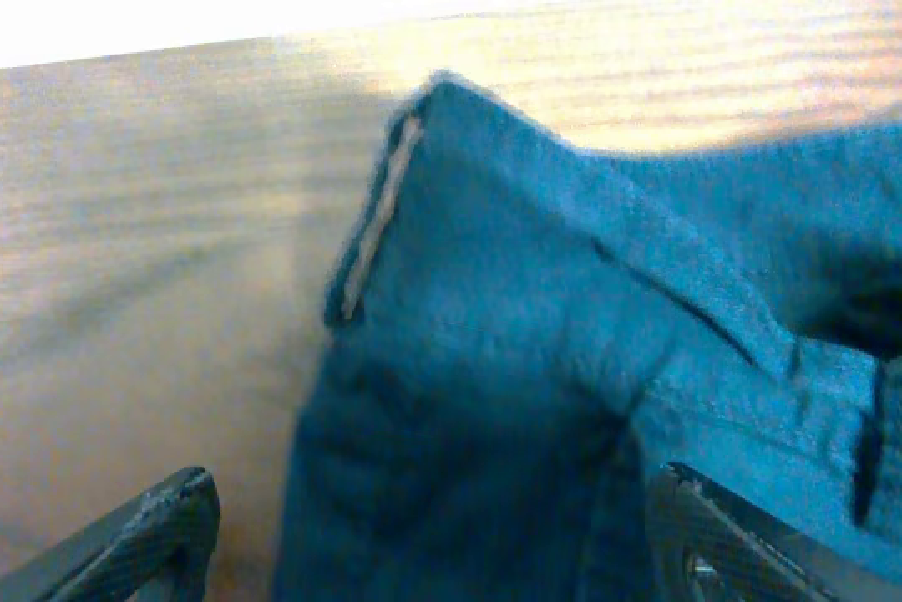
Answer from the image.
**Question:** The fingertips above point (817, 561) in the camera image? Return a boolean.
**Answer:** True.

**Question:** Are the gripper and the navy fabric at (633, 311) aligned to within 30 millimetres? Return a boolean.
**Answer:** false

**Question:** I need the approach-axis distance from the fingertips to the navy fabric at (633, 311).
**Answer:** It's 31 millimetres.

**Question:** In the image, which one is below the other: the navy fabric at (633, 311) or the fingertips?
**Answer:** The fingertips appear below the navy fabric at (633, 311) in the image.

